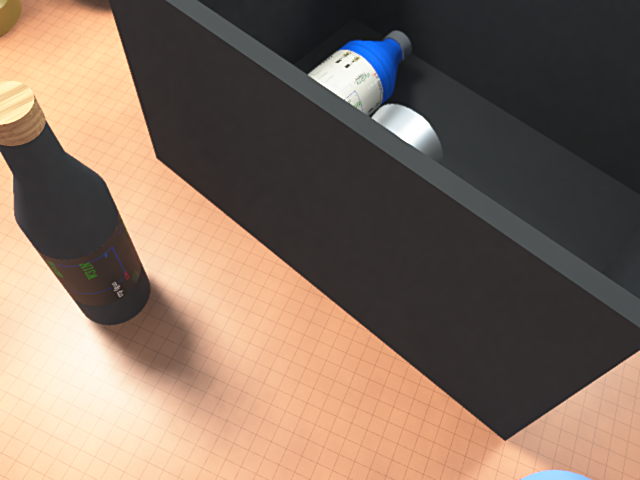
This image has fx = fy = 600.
Q: In terms of depth, which comes first from the camera: the point at [222, 192] or the bottle @ [69, 214]?
A: The closer one is the bottle @ [69, 214].
Q: I need to know: is the point at [445, 439] nearer the camera than the point at [127, 106] is? Reply YES or NO.
A: YES
Q: Between the point at [64, 139] and the point at [22, 287], what's closest to the camera?
A: Pretty sure it's the point at [22, 287].
Q: What is the distance between the bottle @ [69, 214] and the point at [22, 287], measured point to point in cm?
A: My estimate is 18.1 centimeters.
Q: From the camera, how far is the point at [461, 89] in cm?
A: It's 64.4 centimeters away.
Q: Work out how far the point at [366, 105] is from the camera's viewpoint. Use cm.
A: Somewhere near 56.8 centimeters.
